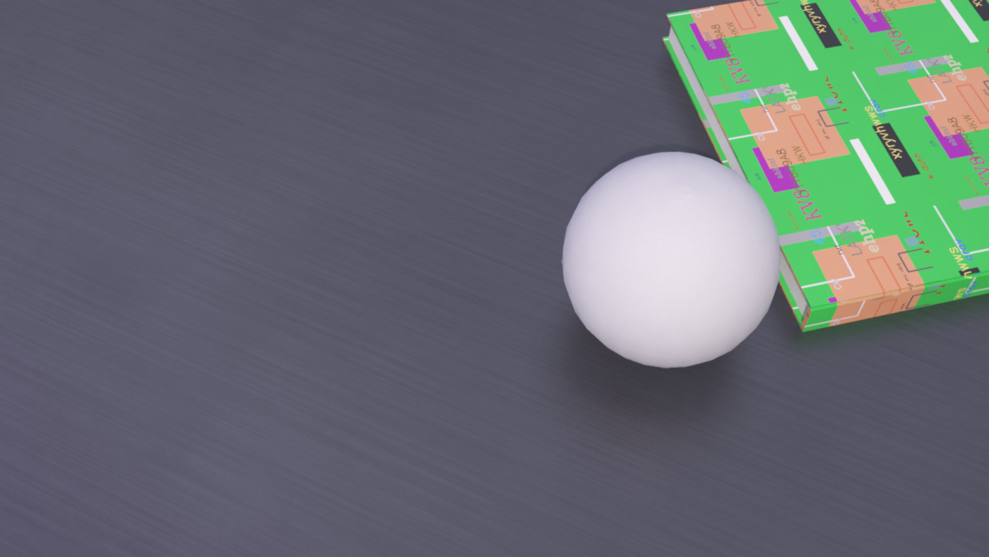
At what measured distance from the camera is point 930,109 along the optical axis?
1.363 ft

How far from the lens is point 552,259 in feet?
1.282

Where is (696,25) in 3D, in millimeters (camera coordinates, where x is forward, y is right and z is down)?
(441, 79, -99)

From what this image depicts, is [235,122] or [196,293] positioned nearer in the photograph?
[196,293]

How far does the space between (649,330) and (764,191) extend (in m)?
0.094

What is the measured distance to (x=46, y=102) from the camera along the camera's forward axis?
432 mm

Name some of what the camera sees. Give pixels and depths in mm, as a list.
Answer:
- ball (671, 259): 316 mm

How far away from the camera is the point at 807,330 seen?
1.227 feet

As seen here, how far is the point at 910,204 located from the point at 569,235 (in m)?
0.131

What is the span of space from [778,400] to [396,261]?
5.34 inches

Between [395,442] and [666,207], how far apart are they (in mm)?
111

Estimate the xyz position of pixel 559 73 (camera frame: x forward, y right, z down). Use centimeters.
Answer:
(44.4, 2.6, -8.1)

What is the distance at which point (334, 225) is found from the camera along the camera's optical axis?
39.9 cm

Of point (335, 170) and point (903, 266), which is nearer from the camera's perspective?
point (903, 266)

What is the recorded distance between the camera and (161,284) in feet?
1.257

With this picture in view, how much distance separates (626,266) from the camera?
321mm

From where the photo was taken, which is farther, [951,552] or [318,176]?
[318,176]

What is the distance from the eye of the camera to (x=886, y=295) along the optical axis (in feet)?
1.207
